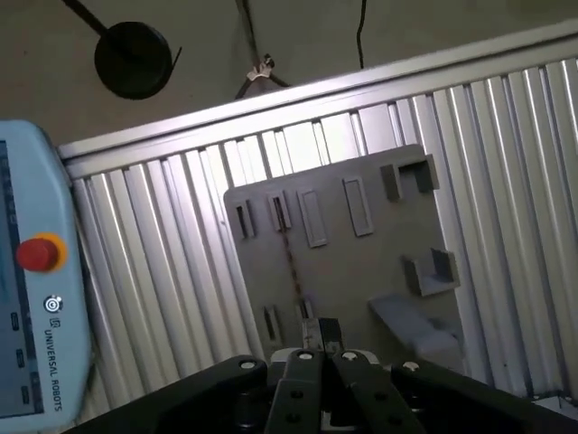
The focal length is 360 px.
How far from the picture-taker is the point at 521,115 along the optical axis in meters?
0.363

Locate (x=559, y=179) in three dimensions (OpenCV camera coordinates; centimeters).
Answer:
(28.1, -4.3, 36.7)

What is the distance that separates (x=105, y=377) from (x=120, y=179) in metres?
0.206

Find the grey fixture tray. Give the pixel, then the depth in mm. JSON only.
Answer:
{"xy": [361, 272], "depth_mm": 362}

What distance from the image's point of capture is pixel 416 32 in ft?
3.734

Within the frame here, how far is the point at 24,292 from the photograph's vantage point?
0.332m

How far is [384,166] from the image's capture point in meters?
0.346

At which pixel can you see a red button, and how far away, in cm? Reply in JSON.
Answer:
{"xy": [41, 254], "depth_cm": 31.1}

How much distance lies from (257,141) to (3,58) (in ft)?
4.147

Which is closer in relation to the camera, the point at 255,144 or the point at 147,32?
the point at 255,144

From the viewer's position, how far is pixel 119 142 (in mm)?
355

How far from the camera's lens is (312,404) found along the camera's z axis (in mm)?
87

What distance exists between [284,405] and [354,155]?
0.303 metres

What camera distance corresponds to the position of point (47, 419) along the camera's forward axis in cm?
33.9

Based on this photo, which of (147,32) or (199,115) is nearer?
(199,115)

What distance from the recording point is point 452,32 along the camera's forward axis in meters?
1.141

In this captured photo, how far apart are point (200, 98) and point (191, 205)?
2.904 feet

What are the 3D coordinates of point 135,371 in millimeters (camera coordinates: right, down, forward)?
(-161, 156, 369)

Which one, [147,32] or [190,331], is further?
[147,32]
